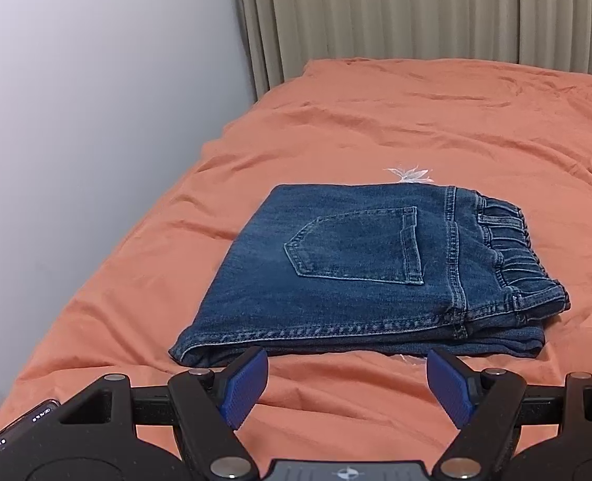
Given the point at <184, 386> and the point at <503, 353>, the farther one from the lens is the point at <503, 353>.
Between the point at <184, 386> and the point at <160, 417>, the distance is 1.1 centimetres.
From where the picture was taken, the point at <256, 331> is about 29.3 centimetres away.
Seen from the camera, of the point at <227, 461> and the point at <91, 403> the further one is the point at <91, 403>.
The camera sees the point at <160, 417> at a depth of 8.8 centimetres.
The point at <503, 381> has a depth from the camera of 8.6 centimetres.
